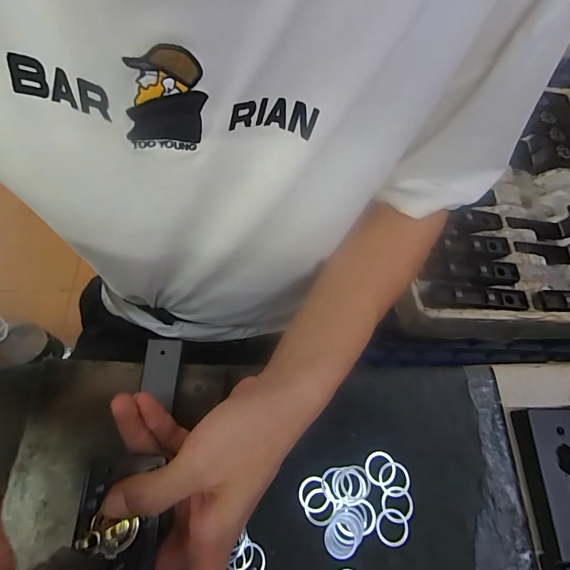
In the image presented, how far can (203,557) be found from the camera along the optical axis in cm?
20.4

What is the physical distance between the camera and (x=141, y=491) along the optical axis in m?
0.210

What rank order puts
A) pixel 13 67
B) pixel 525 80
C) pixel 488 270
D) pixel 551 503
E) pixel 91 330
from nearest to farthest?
pixel 13 67 < pixel 525 80 < pixel 551 503 < pixel 91 330 < pixel 488 270

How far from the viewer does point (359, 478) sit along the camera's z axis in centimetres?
31.0

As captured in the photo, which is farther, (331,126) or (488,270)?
(488,270)

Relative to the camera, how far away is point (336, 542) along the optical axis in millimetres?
290

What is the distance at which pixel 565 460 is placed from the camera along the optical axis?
0.302 m

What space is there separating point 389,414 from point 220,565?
181mm

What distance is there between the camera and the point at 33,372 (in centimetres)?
30.9

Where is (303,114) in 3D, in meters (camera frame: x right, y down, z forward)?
(0.011, -0.099, 0.220)

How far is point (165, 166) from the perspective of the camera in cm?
23.0

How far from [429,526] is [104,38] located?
380mm

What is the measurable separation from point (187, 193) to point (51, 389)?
0.197m

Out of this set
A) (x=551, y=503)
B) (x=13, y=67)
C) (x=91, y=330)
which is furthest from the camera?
(x=91, y=330)

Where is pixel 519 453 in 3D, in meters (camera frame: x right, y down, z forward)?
(0.201, 0.145, 0.325)

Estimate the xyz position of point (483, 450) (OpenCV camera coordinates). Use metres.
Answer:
(0.171, 0.142, 0.326)

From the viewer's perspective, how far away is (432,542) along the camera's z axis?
29.5 centimetres

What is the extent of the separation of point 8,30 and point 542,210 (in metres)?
0.783

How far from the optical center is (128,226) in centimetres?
27.6

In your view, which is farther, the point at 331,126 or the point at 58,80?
the point at 331,126

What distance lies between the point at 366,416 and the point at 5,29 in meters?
0.340

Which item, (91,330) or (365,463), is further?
(91,330)

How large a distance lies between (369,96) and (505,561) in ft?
1.160
